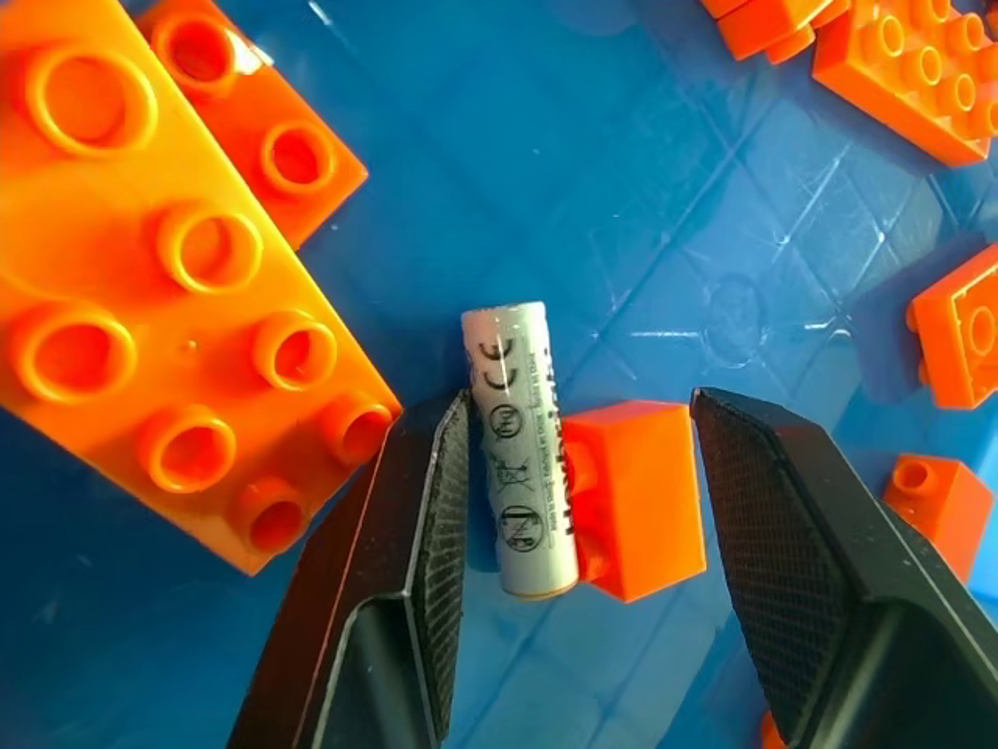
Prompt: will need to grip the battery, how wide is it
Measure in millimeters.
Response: 12 mm

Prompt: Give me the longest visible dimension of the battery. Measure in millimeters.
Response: 47 mm

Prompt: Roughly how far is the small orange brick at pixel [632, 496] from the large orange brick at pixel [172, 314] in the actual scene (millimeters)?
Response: 72 mm

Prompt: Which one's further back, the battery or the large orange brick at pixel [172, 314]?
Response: the battery

